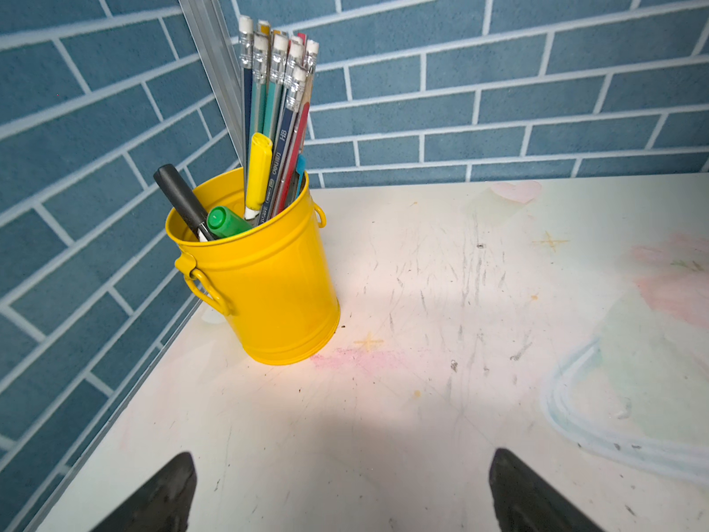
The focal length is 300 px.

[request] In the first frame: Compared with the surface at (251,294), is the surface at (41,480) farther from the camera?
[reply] yes
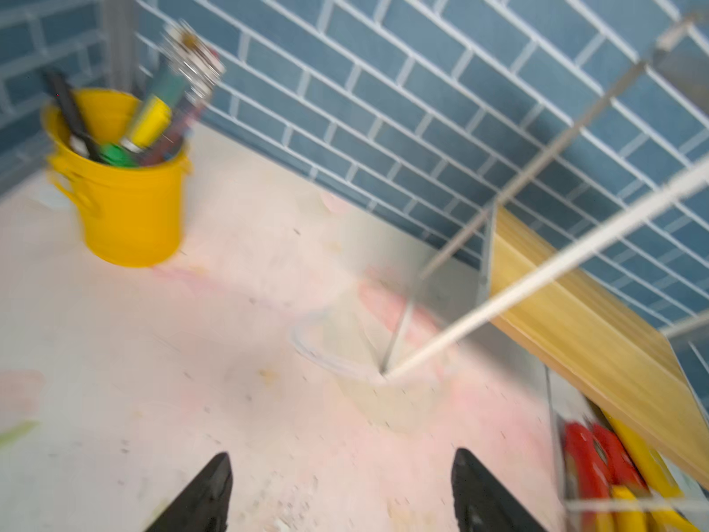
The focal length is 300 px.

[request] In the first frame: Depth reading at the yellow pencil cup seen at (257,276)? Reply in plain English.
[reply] The yellow pencil cup seen at (257,276) is at a depth of 18 cm.
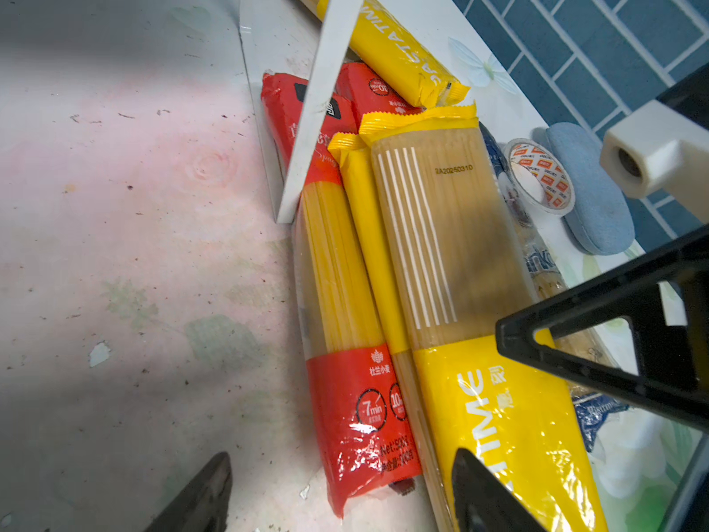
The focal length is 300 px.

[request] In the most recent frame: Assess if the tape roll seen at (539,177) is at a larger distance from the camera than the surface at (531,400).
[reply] yes
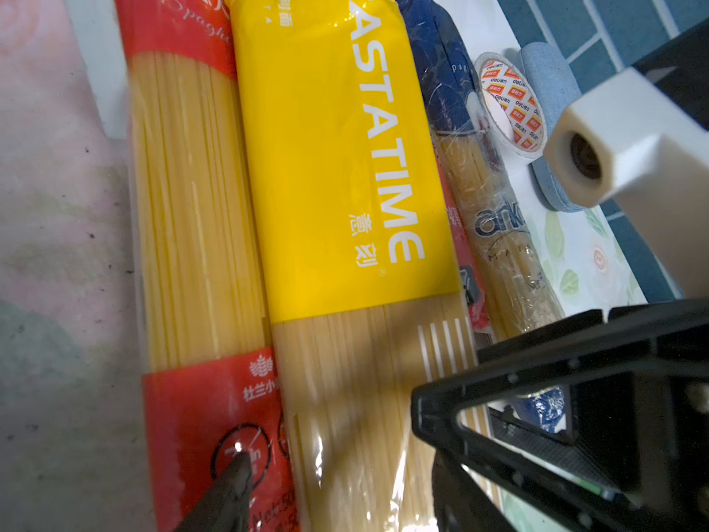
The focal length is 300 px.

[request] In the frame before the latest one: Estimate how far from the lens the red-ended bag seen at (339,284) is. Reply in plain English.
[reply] From where the picture was taken, the red-ended bag seen at (339,284) is about 19 cm away.
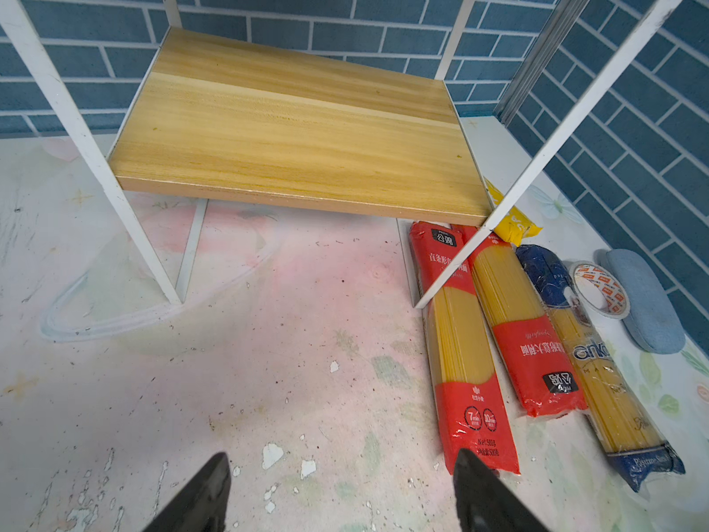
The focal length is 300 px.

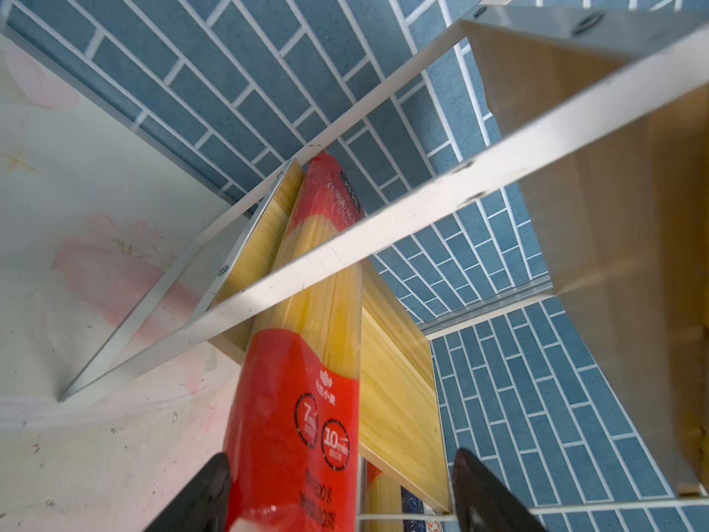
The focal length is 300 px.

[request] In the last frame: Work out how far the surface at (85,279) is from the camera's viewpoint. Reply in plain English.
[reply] The depth of the surface at (85,279) is 24 cm.
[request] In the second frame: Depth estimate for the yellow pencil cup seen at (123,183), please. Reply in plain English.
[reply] From where the picture was taken, the yellow pencil cup seen at (123,183) is about 23 cm away.
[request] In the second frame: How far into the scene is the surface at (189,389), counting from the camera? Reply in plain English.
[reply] From the lens, the surface at (189,389) is about 26 cm away.
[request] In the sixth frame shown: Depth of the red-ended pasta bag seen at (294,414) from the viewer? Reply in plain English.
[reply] The red-ended pasta bag seen at (294,414) sits 12 cm from the camera.
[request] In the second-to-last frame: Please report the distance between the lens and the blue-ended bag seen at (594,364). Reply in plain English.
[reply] The blue-ended bag seen at (594,364) appears at a camera distance of 36 cm.
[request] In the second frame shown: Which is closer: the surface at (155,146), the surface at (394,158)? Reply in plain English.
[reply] Of the surface at (155,146) and the surface at (394,158), the camera is closer to the surface at (155,146).
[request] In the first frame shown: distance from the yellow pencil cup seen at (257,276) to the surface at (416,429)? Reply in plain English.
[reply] Taking depth into account, the yellow pencil cup seen at (257,276) and the surface at (416,429) are 13 cm apart.
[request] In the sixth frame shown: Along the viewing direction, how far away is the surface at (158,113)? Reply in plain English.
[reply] Along the camera's viewing axis, the surface at (158,113) is 36 cm out.
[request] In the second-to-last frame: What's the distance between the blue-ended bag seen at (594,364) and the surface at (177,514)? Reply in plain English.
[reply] The surface at (177,514) lies at a distance from the blue-ended bag seen at (594,364) of about 45 cm.
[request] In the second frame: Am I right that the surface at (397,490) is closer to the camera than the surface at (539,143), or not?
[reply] yes
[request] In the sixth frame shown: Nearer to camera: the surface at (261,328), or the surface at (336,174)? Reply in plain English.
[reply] Measured from the camera, the closer of the surface at (261,328) and the surface at (336,174) is the surface at (261,328).
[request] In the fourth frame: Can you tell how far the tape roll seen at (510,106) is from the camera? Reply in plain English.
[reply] From the lens, the tape roll seen at (510,106) is about 28 cm away.
